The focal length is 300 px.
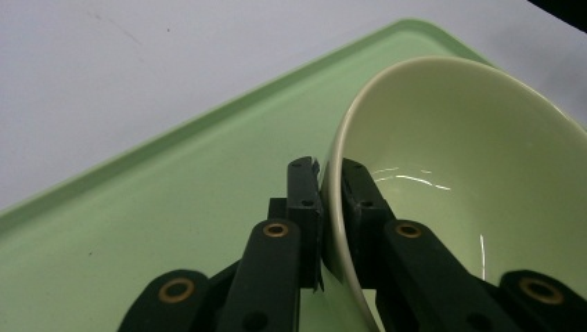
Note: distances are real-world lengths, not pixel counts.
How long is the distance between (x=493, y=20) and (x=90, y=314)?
43.7cm

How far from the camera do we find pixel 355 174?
0.282 feet

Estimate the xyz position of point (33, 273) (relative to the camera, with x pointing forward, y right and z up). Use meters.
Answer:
(0.128, -0.111, -0.046)

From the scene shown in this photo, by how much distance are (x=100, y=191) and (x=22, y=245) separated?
0.121 feet

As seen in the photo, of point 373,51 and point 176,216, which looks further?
point 373,51

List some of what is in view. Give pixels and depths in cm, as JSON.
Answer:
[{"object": "bowl", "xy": [470, 180], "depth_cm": 13.8}, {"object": "tray", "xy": [172, 208], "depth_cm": 15.4}, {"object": "desk", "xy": [139, 68], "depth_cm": 20.2}]

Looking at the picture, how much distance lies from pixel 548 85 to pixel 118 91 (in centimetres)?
36.5

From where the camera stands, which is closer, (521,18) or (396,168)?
(396,168)

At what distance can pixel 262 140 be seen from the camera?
18.6cm

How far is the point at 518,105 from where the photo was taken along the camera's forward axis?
104 mm

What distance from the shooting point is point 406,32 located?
0.917 ft

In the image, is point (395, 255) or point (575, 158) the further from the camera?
point (575, 158)

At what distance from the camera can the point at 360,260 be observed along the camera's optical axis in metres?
0.073

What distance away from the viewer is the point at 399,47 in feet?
0.879

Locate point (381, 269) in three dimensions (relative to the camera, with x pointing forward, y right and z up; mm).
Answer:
(70, 21, -24)

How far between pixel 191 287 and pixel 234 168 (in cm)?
11.9

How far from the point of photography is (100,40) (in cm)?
20.9

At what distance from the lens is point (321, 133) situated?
198mm
